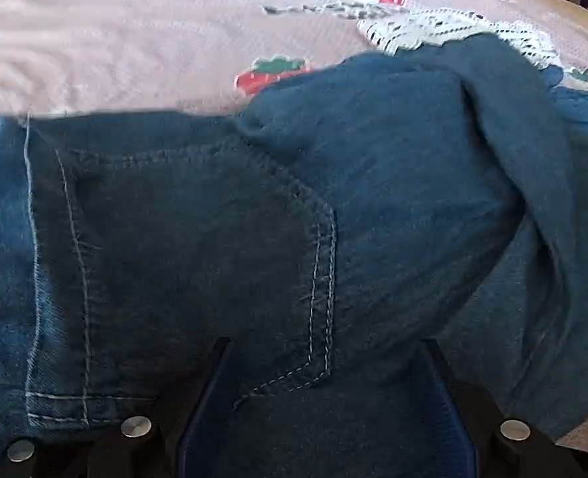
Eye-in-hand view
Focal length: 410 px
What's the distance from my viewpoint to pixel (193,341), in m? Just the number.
0.107

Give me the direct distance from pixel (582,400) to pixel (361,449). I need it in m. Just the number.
0.088

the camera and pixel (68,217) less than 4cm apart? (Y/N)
N

